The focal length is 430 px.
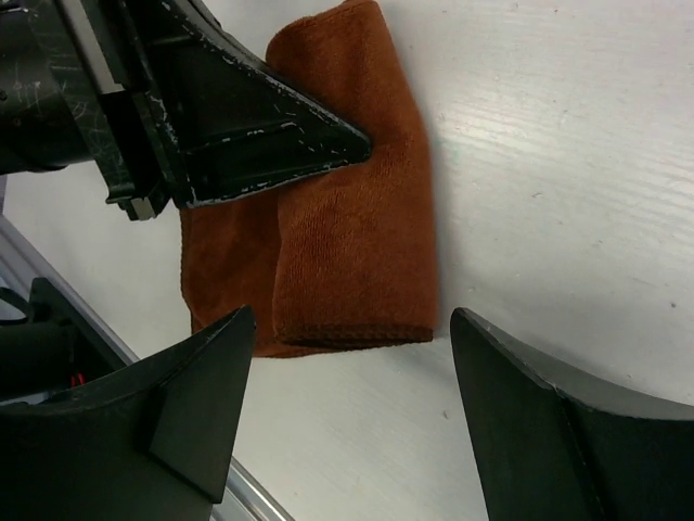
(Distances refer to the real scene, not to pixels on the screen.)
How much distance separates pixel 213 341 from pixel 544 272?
0.430ft

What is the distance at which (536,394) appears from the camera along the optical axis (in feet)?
0.27

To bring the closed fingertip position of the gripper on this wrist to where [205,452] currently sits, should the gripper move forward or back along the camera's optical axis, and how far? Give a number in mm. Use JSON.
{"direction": "back", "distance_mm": 48}

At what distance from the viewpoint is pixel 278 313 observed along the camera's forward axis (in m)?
0.17

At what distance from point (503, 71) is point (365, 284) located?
0.11 m

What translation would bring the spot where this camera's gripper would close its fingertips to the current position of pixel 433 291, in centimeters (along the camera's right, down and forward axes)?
(3.5, -0.8, 3.5)

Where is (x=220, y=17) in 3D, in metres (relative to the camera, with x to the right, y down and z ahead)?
(-0.091, -0.168, 0.284)

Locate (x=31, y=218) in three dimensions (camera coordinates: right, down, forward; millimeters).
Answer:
(-366, -55, 476)

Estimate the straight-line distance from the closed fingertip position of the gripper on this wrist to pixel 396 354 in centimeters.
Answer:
7.1

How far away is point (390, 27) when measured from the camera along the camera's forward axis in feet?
0.69

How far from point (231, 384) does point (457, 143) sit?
14.0 cm

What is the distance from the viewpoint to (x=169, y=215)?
12.63 inches

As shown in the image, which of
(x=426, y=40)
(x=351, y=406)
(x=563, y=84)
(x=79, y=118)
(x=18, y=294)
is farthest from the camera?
(x=18, y=294)

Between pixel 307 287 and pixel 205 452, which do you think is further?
pixel 307 287

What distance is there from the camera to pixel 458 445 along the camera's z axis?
0.638ft

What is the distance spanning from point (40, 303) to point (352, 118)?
1.347 ft

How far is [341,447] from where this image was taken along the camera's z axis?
0.763 ft

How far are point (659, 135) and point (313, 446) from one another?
220 mm

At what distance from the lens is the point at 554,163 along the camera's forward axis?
17.0 centimetres

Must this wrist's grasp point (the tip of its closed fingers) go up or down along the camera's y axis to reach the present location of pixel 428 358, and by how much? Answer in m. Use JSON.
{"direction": "down", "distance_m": 0.025}

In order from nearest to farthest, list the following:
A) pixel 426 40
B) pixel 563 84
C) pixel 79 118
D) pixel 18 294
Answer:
pixel 79 118
pixel 563 84
pixel 426 40
pixel 18 294

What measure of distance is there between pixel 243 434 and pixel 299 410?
0.06 metres

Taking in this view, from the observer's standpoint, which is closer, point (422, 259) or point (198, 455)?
point (198, 455)

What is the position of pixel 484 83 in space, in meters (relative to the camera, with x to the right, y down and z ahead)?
(0.056, -0.080, 0.185)

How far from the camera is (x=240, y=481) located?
27.6cm

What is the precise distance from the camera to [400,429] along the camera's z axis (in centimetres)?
21.1

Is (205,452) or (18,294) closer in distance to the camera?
(205,452)
